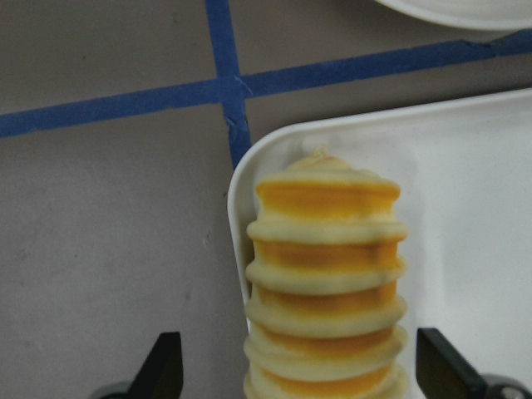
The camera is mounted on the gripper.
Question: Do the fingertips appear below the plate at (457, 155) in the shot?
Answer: Yes.

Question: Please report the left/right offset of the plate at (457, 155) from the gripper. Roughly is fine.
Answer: About 7 cm right, I think.

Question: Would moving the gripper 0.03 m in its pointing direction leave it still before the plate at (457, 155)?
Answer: no

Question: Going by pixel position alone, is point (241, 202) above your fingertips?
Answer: Yes.

